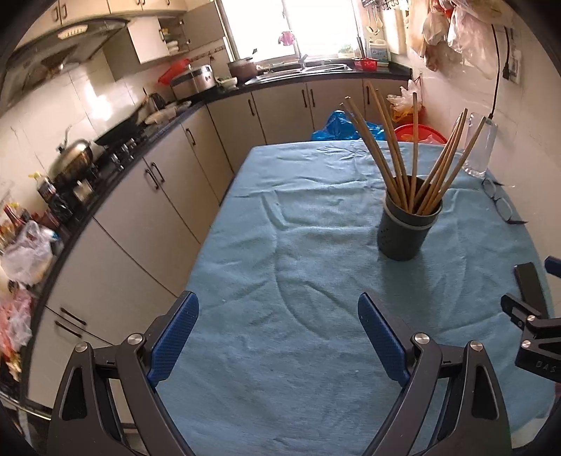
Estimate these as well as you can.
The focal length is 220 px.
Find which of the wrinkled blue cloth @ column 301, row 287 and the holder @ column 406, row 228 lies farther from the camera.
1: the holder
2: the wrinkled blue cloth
2: the wrinkled blue cloth
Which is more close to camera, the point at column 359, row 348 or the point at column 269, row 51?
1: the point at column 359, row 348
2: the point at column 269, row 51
1: the point at column 359, row 348
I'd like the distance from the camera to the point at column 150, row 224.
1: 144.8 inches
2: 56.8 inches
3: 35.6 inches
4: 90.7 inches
3: 35.6 inches
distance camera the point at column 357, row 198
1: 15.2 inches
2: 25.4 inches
1: 15.2 inches
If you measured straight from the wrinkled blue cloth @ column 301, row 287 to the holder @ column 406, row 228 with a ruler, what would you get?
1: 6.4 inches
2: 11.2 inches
1: 6.4 inches
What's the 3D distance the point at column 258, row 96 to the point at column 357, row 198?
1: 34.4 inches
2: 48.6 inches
2: 48.6 inches
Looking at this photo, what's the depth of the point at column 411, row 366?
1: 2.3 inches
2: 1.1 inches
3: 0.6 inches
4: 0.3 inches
1: 2.3 inches
